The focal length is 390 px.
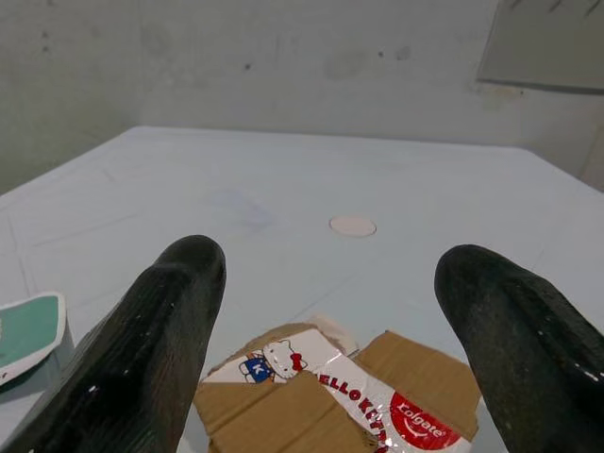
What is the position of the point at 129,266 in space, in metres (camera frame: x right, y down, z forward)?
(-0.143, 0.033, 0.313)

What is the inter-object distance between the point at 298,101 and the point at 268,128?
0.088m

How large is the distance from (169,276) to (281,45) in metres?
0.832

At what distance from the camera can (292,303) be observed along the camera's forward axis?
28.2 centimetres

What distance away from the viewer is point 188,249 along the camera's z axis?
9.2 centimetres

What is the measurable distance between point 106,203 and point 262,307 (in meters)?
0.252

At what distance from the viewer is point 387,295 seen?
0.299 metres

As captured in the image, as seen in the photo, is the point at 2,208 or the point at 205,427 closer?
the point at 205,427

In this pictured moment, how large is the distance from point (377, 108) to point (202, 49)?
0.392m

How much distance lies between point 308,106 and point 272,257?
57.7cm

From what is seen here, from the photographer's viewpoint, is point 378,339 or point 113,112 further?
point 113,112

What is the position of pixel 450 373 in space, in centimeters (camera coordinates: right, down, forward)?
(7.6, 7.6, 19.9)

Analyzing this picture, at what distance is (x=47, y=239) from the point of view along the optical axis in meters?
0.344

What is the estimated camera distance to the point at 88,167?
0.527m

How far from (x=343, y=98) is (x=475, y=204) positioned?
1.459 feet

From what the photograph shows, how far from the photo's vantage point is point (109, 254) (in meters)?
0.327

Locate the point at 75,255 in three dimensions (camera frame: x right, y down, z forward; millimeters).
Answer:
(-194, 24, 322)

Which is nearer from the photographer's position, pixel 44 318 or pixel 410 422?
pixel 410 422

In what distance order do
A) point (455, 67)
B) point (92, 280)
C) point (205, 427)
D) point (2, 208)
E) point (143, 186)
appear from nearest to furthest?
point (205, 427) < point (92, 280) < point (2, 208) < point (143, 186) < point (455, 67)

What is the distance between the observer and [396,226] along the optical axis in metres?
0.410

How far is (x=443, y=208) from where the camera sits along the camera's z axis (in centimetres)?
46.6

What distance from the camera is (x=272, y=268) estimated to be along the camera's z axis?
323 mm

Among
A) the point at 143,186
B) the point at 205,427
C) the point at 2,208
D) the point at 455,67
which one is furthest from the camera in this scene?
the point at 455,67
